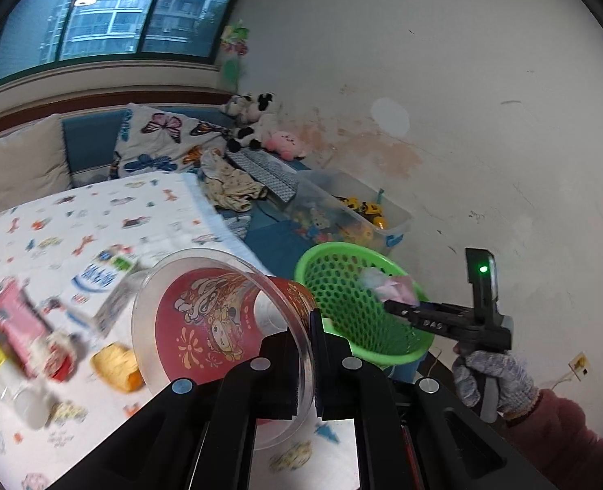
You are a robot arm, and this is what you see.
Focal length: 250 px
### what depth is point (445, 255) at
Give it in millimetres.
Point (445, 255) has a depth from the camera of 909 mm.

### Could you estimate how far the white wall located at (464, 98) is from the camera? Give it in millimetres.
The camera is separated from the white wall located at (464, 98) by 690 mm.

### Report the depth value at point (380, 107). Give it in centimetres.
The depth of point (380, 107) is 94.3 cm.

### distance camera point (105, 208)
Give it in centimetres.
The depth of point (105, 208) is 37.1 cm.

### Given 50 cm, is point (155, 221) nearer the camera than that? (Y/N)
Y

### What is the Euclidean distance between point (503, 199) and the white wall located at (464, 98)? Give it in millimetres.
The distance separating point (503, 199) and the white wall located at (464, 98) is roughly 414 mm.

